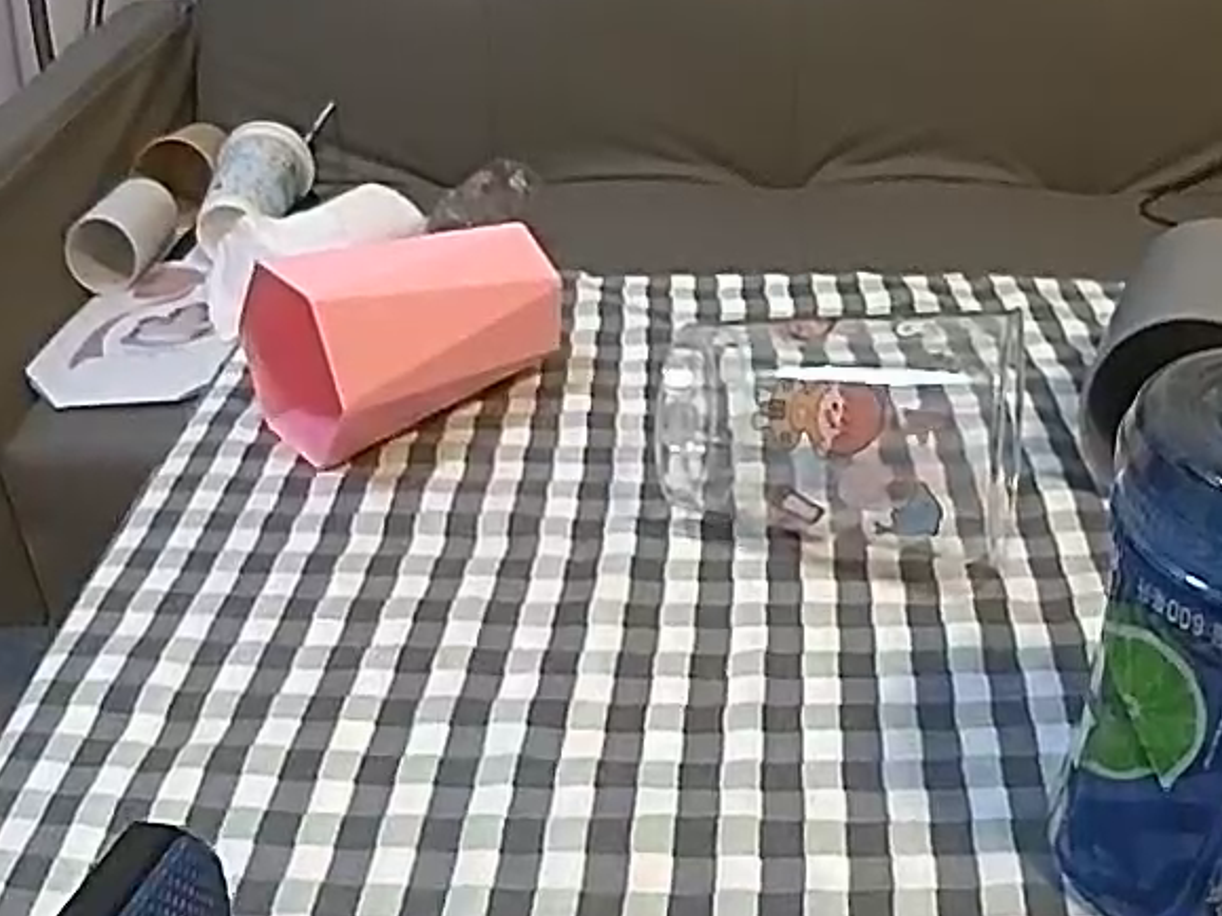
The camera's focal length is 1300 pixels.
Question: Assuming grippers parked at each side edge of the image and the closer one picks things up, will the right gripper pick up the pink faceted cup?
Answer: no

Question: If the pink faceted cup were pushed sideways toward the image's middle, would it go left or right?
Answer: right

